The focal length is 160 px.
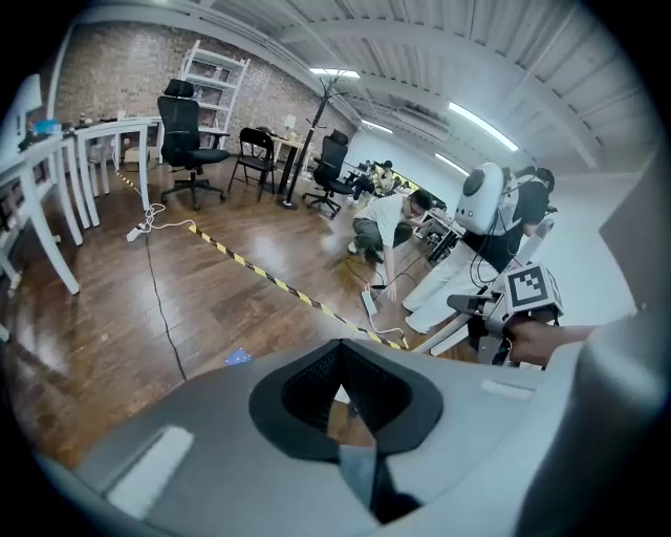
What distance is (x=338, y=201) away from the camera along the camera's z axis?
3.124 metres

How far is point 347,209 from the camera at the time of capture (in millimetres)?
2999

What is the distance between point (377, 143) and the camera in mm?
4701

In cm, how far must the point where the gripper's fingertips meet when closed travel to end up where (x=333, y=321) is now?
90.8

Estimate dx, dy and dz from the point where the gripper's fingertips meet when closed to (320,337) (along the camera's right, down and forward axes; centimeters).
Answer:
(-9.8, 36.1, 73.1)

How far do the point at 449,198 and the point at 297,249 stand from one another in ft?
18.545

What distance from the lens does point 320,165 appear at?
2040 mm

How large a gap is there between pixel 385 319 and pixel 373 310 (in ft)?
0.449

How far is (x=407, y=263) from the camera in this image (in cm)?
219.6

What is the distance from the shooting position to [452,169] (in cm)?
409.8

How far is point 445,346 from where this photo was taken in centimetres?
98.2

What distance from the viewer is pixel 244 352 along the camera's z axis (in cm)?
61.1

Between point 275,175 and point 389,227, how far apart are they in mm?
2587

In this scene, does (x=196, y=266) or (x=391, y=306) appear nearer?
(x=196, y=266)

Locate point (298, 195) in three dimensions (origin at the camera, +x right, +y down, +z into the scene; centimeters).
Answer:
(-62.6, -112.9, 246.0)

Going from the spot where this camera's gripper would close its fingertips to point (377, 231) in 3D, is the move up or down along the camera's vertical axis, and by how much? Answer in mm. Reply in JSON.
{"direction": "up", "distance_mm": 367}

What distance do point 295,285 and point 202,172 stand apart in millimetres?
1456

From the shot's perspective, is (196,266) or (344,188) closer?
(196,266)

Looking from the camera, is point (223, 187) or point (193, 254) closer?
point (193, 254)

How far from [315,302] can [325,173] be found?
1.878 m

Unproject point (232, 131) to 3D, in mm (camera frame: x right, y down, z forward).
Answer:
(-2280, -2904, 2479)

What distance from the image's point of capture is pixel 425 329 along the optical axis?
115.8 centimetres

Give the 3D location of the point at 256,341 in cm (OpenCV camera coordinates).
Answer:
(-38.7, 37.7, 67.5)

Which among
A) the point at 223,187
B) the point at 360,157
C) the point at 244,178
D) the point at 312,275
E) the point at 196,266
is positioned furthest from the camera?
the point at 360,157

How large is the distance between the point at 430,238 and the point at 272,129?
5341mm

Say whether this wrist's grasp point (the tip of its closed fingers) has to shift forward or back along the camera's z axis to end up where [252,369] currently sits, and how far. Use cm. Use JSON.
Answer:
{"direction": "back", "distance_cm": 4.2}

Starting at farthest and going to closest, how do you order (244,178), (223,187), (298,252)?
1. (244,178)
2. (223,187)
3. (298,252)
